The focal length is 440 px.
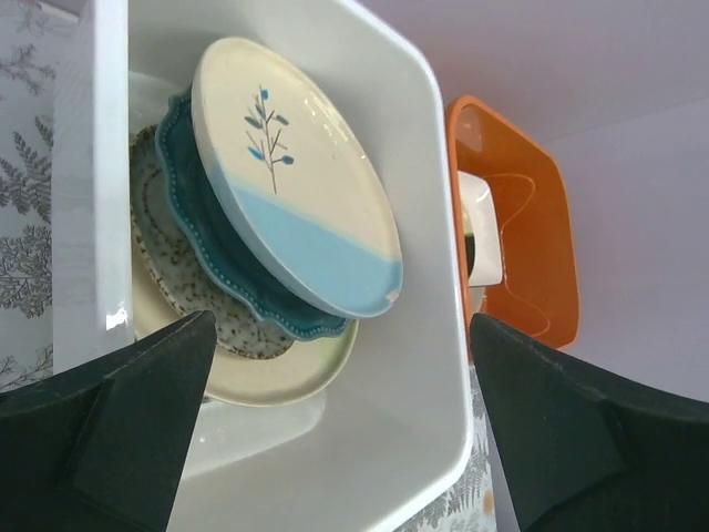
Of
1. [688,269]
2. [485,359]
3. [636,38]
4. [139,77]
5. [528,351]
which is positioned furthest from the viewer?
[688,269]

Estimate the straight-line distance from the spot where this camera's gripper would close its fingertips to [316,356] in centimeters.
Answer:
19.2

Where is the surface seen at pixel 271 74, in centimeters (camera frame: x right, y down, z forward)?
(-5.2, -13.9, 30.7)

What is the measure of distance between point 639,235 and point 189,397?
704 mm

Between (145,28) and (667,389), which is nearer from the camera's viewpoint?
(145,28)

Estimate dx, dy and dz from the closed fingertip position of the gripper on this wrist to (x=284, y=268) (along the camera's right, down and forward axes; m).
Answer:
(-0.032, -0.019, 0.085)

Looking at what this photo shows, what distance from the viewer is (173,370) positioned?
11.5 centimetres

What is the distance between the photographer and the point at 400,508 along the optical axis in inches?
10.64

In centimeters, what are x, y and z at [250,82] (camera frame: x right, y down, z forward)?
(-6.1, -12.1, 28.0)

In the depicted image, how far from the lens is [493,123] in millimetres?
486

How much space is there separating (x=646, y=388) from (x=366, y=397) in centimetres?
33.1

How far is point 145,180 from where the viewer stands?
27.0 centimetres

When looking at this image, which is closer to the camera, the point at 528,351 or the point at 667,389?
the point at 528,351

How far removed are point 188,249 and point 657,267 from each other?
65.0cm

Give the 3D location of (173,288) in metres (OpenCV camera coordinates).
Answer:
(-0.103, 0.011, 0.259)

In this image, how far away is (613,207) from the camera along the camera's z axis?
0.657 meters

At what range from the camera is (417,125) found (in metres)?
0.373

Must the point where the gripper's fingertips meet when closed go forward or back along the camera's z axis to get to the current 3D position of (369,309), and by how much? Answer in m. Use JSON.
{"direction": "forward", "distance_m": 0.135}

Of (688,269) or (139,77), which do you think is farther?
(688,269)

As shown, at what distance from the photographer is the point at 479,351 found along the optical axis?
5.57 inches

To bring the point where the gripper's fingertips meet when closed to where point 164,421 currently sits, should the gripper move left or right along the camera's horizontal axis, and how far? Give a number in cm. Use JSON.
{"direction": "left", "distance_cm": 4.5}

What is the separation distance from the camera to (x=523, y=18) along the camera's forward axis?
0.387m

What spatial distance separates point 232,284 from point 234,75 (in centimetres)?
12.8

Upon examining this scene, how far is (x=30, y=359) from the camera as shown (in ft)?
0.896

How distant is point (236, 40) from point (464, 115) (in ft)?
0.841

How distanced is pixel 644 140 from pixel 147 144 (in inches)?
26.60

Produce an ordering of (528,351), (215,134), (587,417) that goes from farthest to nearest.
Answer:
(215,134) → (528,351) → (587,417)
